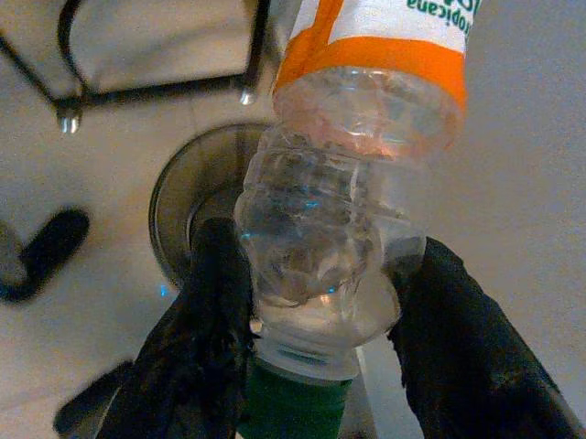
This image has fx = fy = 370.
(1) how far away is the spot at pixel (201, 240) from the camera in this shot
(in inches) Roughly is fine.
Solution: 3 inches.
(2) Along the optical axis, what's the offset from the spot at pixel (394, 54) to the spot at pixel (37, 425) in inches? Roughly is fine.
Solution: 20 inches.
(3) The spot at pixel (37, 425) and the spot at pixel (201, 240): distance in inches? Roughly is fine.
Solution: 28 inches.
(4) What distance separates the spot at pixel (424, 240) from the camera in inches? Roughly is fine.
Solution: 3 inches.
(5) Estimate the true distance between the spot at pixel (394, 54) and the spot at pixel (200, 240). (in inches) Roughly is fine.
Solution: 2 inches.
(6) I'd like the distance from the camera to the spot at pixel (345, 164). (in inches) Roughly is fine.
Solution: 3 inches.
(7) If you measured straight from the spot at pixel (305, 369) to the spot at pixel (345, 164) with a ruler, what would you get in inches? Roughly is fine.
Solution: 2 inches.
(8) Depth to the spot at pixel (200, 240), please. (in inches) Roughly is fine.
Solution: 3 inches.
